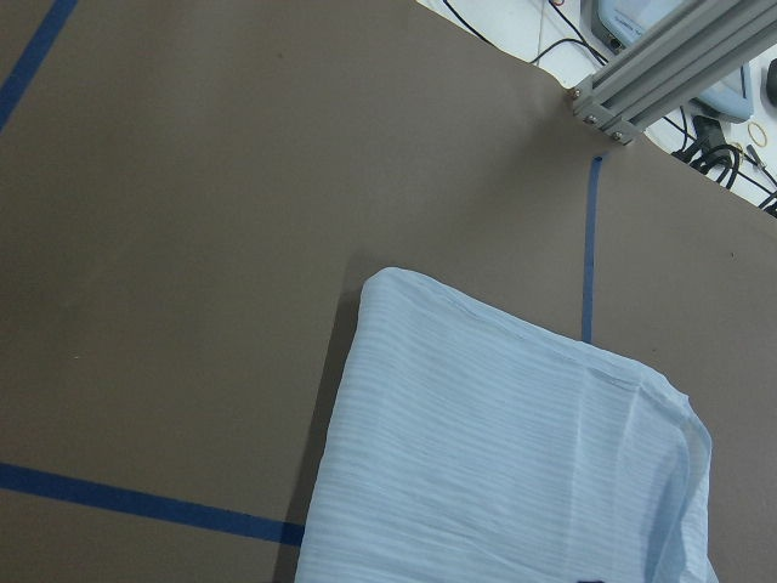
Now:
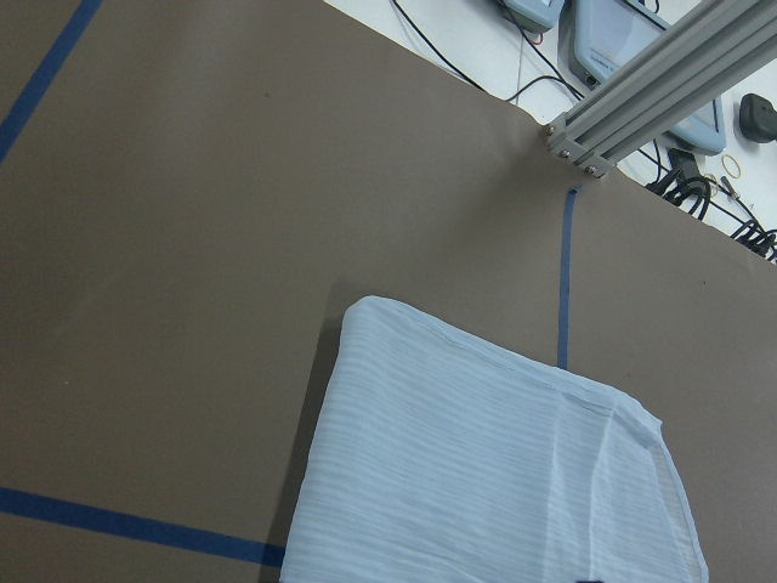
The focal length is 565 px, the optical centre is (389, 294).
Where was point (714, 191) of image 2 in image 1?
[740, 160]
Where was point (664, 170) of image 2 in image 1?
[690, 138]
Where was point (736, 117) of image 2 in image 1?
[763, 83]
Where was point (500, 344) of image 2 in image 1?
[523, 317]
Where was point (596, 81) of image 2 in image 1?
[621, 45]
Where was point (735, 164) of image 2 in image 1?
[761, 132]
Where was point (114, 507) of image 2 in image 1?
[128, 485]
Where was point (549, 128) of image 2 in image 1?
[574, 91]
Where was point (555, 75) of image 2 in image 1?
[577, 38]
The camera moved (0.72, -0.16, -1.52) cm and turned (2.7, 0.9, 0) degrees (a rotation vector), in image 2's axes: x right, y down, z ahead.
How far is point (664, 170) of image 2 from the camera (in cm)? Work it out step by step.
Same point in image 1: (690, 138)
Lens distortion: small
Without the rotation = (690, 138) rotated by (-2.7, -0.9, 0) degrees = (675, 167)
Parallax in x = 675 - 664 = 11 px
Pixels from centre = 675 - 389 = 286 px
Depth = (focal length × move right - pixels from centre × move ahead) / parallax = (565 × 0.72 - 286 × (-1.52)) / 11 = (406.8 - (-434.72)) / 11 = 841.52 / 11 = 76.5 cm
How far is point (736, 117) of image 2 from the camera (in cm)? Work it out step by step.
Same point in image 1: (763, 83)
Lens distortion: small
Without the rotation = (763, 83) rotated by (-2.7, -0.9, 0) degrees = (744, 115)
Parallax in x = 744 - 736 = 8 px, too small to triangulate
Depth by eye ≈ 98.1 cm
